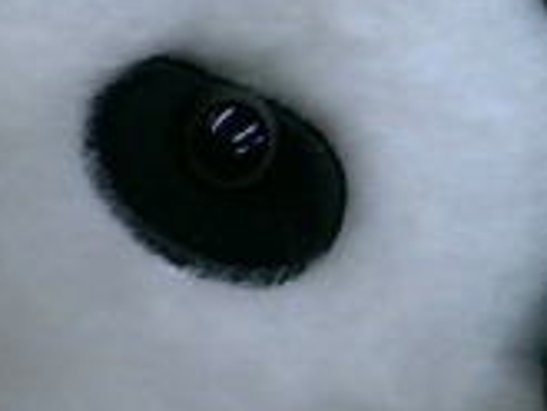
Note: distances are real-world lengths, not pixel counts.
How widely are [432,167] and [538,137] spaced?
0.011 metres

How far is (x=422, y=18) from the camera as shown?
0.072m

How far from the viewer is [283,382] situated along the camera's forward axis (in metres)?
0.071

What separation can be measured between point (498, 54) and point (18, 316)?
5.2 cm

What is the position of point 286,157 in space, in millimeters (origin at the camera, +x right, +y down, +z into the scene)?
(1, -5, 71)

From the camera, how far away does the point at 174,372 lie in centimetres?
6.9

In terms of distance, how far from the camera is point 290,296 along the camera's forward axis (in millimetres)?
72

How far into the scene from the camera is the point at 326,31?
7.0cm

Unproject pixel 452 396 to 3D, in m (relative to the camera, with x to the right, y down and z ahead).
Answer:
(0.017, 0.019, 0.076)

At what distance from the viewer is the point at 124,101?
2.71 inches

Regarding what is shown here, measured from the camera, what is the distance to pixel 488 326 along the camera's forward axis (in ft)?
0.255

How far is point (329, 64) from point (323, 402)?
0.106 feet

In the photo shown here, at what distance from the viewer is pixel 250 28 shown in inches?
2.71

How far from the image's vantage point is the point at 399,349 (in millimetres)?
74

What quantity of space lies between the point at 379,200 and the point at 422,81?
0.46 inches

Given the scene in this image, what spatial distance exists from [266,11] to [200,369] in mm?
34

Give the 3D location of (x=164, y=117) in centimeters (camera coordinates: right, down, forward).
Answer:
(-1.0, -0.8, 6.9)
